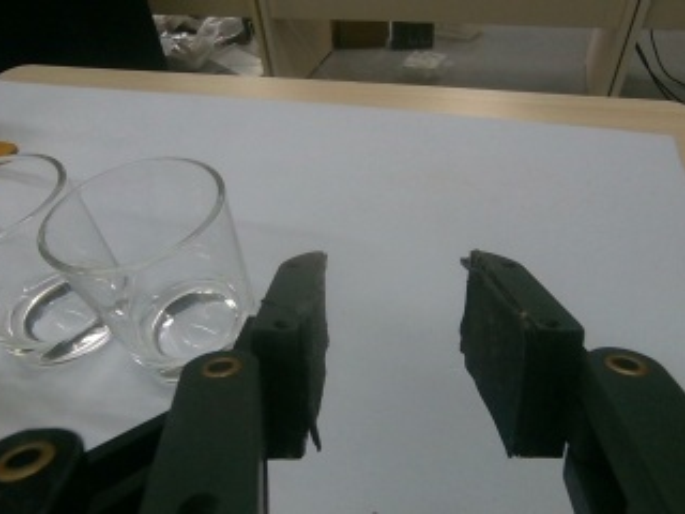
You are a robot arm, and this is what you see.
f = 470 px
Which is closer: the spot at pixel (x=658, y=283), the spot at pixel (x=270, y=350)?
spot at pixel (x=270, y=350)
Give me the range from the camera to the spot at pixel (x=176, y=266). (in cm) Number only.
17.3
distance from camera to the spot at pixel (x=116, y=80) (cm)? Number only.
55.6
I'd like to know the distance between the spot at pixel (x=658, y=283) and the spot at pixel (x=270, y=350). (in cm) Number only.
24.5
